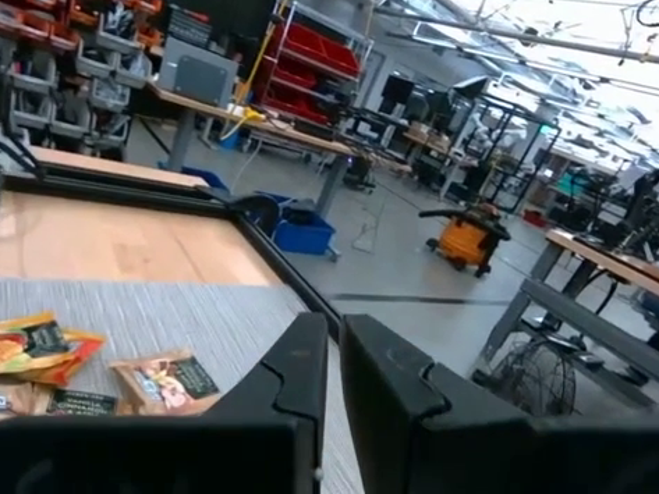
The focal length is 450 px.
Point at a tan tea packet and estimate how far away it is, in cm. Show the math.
Location: (56, 402)
Opposite edges: (34, 399), (127, 402)
Apparent size = sqrt((127 - 34)^2 + (402 - 399)^2) = 93 px
Real size: about 6.0 cm
Depth = focal length * real size / apparent size = 450 * 6.0 / 93 = 29.0 cm
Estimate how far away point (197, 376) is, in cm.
36.9
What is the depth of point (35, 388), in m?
0.296
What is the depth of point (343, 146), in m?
2.808
